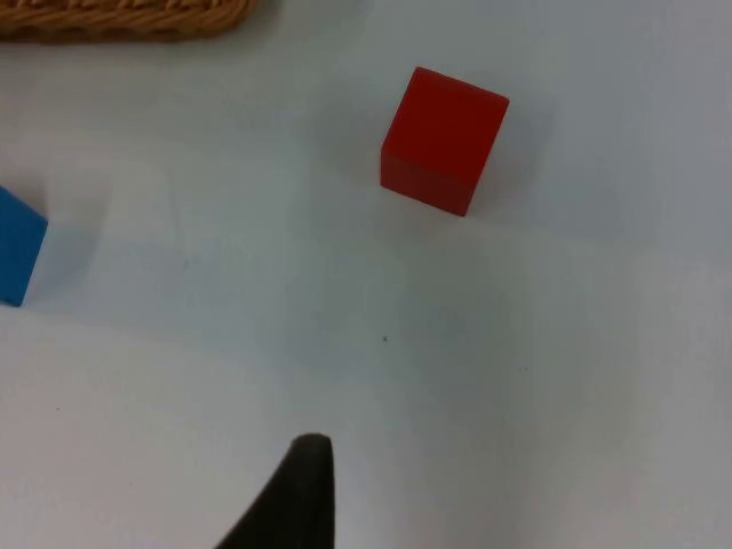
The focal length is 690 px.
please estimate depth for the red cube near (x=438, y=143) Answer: about 328 millimeters
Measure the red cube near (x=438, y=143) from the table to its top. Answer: about 48 millimeters
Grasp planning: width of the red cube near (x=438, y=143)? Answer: about 47 millimeters
